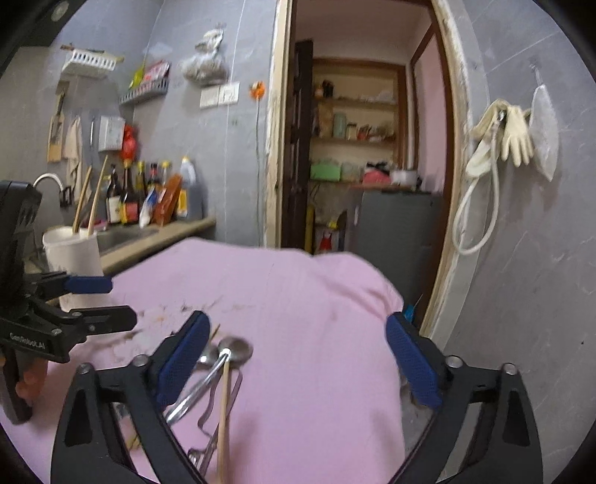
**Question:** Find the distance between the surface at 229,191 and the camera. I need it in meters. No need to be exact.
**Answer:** 0.83 m

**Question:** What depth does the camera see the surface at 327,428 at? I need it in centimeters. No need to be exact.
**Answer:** 14 cm

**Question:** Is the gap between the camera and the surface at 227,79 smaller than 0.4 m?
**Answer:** Nope

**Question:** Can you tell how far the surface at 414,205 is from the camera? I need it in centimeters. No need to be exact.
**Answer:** 106 cm

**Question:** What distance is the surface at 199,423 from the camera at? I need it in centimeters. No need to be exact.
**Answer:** 13 cm

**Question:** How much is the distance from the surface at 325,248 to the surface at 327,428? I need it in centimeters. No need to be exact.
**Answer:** 168 cm

